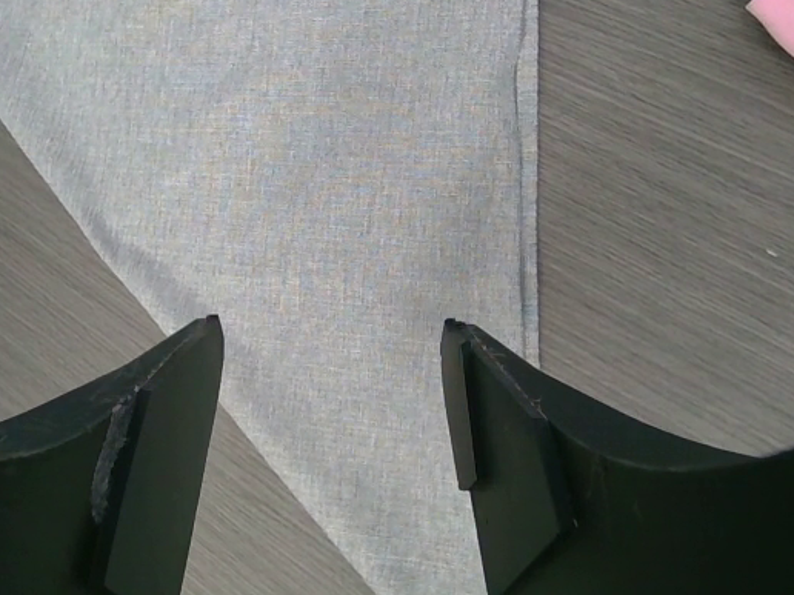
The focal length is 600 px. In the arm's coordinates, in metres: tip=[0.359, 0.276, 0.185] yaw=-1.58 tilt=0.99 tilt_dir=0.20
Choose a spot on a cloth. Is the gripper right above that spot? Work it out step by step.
Cloth: pixel (271, 96)
Spot straight below the gripper: (436, 325)
Gap right in the image ~ -0.091 m
Gap up in the image ~ 0.126 m
Image right, in the arm's axes = (cos(yaw), sin(yaw)) = (cos(-1.58), sin(-1.58)) = (-0.009, -1.000)
Image up, in the arm's axes = (-sin(yaw), cos(yaw)) = (1.000, -0.009)
Move = gap right * image right + gap up * image up = -0.091 * (-0.009, -1.000) + 0.126 * (1.000, -0.009) = (0.127, 0.090) m
New position = tip + move = (0.359, 0.276) + (0.127, 0.090) = (0.486, 0.366) m
Length of the move = sqrt(0.127**2 + 0.090**2) = 0.156 m
Lined up (within 0.02 m)? 0.156 >= 0.02, so no
